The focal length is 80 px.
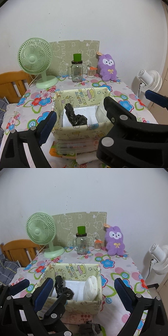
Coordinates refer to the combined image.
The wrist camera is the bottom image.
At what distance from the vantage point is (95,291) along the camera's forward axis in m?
0.190

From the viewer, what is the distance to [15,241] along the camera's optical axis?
0.672 meters

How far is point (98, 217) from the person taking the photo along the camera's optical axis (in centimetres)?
55.4

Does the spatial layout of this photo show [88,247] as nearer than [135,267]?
No

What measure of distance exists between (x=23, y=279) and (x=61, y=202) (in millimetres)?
595

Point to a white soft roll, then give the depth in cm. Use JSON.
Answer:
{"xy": [92, 288], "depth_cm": 19.9}

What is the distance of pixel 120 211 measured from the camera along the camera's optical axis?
1.672 ft

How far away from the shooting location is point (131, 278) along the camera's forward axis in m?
0.319

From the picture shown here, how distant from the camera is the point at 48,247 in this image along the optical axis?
2.321ft

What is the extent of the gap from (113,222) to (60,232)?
1.447 feet

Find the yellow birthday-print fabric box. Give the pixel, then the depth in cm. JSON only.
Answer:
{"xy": [71, 305], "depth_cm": 16.2}

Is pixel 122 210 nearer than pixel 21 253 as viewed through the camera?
Yes

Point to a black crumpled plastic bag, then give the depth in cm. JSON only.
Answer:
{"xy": [63, 289], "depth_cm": 25.3}

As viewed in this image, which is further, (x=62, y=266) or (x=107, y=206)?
(x=107, y=206)

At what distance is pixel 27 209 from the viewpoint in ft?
1.758

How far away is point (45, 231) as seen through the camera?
1.342ft

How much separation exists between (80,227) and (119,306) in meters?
0.460

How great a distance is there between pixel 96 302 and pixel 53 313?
0.121 metres

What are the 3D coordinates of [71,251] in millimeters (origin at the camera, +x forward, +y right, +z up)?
(594, -93, 1)

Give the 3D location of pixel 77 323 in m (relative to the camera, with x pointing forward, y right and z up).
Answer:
(0.163, -0.020, -0.212)
